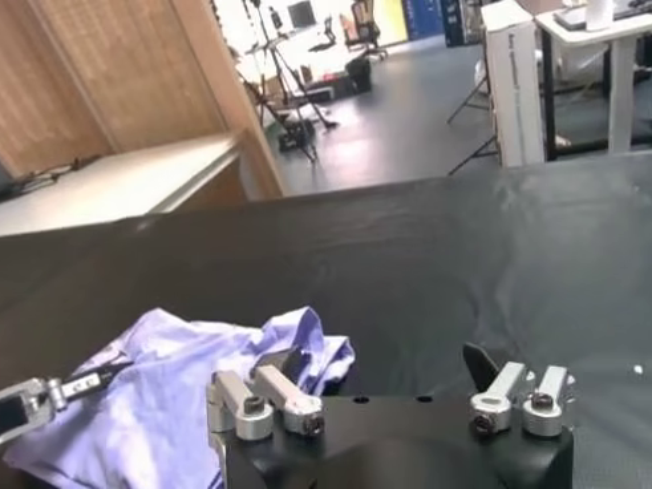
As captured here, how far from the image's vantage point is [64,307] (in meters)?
0.69

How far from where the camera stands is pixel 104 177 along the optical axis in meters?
1.38

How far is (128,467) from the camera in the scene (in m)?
0.33

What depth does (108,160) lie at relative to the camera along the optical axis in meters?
1.61

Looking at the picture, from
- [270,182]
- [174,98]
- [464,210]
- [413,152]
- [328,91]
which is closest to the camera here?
[464,210]

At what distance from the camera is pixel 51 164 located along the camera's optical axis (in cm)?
185.9

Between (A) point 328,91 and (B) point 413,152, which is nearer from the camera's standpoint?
(B) point 413,152

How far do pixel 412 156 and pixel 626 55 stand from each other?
6.135 ft

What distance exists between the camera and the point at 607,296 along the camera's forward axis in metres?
0.36

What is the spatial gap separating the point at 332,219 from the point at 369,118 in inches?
144.09

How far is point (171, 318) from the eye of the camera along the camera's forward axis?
1.436ft

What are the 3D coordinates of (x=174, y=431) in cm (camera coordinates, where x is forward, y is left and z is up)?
(34.7, 11.7, -14.5)

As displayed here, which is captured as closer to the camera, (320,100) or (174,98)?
(174,98)

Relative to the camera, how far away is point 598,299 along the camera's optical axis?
364 mm

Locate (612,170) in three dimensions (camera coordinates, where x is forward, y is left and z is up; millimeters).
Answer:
(528, -367, 95)

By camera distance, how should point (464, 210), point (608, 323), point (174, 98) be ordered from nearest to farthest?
point (608, 323)
point (464, 210)
point (174, 98)

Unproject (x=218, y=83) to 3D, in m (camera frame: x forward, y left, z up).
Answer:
(1.434, 0.341, 0.516)

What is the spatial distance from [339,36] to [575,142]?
4126mm

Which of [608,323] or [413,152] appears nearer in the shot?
[608,323]

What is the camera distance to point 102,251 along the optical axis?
2.743ft

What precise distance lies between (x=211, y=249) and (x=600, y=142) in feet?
7.66

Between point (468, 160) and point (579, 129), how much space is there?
0.77 m

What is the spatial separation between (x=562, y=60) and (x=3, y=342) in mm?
3748
